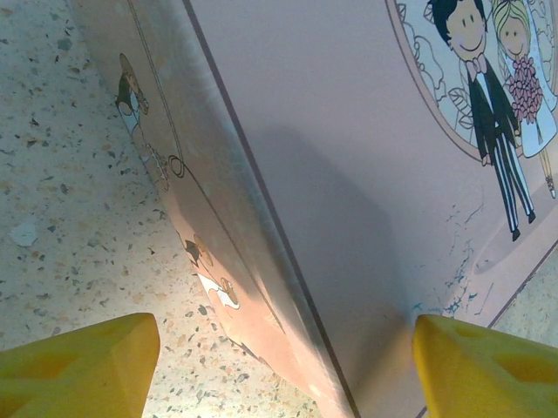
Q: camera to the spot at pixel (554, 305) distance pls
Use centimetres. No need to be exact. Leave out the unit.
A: 33
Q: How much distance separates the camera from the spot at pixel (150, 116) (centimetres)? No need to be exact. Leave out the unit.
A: 10
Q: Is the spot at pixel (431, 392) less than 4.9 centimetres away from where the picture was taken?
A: no
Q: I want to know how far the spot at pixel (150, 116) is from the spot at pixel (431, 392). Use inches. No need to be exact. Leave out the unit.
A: 4
